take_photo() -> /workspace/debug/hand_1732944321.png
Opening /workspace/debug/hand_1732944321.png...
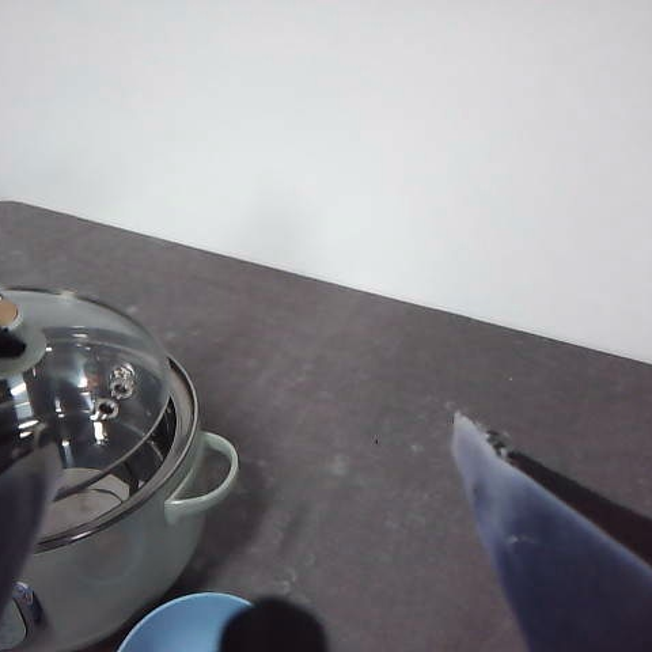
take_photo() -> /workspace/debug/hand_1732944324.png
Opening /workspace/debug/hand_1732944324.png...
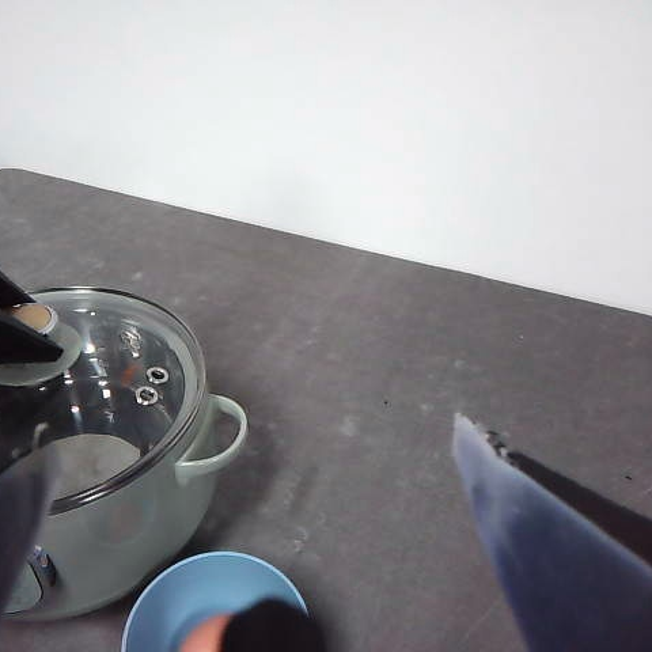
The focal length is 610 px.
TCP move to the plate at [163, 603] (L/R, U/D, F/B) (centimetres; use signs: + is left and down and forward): [6.6, 25.3, 20.3]
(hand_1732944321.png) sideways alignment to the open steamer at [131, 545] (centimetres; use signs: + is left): 8.4
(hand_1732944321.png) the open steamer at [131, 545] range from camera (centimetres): 39.5
